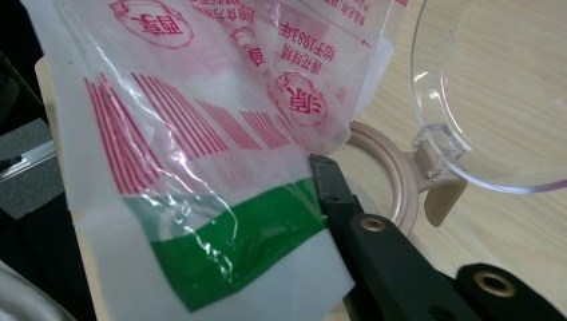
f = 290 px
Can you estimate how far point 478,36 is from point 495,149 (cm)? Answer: approximately 15.3 centimetres
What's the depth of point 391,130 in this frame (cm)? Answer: approximately 25.4 centimetres
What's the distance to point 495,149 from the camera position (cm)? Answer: approximately 23.1 centimetres
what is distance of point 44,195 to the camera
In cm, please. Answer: approximately 114.7 centimetres
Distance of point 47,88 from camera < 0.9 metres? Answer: yep
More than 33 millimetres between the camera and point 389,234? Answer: yep
